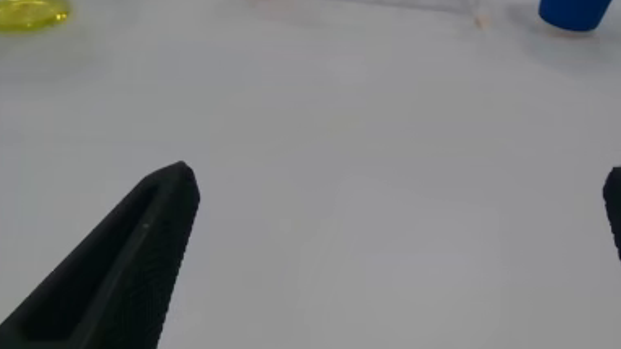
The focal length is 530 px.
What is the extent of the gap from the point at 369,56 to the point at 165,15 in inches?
7.42

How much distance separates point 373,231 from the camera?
0.981 feet

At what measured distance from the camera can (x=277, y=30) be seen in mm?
479

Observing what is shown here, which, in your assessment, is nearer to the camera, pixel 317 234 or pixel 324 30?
pixel 317 234

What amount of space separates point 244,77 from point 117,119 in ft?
0.326

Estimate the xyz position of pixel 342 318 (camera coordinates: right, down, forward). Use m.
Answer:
(0.016, 0.071, 0.255)

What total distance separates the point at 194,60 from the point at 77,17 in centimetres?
12.8

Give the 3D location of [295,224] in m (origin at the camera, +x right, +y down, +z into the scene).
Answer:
(-0.008, 0.029, 0.302)

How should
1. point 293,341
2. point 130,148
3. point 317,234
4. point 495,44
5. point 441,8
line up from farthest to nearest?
point 441,8 > point 495,44 > point 130,148 > point 317,234 > point 293,341

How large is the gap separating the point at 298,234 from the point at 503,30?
0.323m

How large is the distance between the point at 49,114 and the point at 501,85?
33.4cm

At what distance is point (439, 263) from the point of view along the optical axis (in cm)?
28.2

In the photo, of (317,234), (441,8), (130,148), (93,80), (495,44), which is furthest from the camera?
(441,8)

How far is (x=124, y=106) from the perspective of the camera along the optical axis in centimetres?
38.5

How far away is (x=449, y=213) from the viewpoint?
0.310 meters

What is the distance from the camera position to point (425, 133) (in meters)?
0.369

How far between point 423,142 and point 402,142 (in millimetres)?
15

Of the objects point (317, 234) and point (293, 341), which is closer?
point (293, 341)

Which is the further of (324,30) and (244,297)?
(324,30)

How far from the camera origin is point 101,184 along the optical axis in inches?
12.80

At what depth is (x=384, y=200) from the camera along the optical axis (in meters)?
0.318

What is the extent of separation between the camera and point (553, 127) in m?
0.378

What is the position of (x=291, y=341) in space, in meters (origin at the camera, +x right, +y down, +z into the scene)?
(-0.008, 0.079, 0.245)
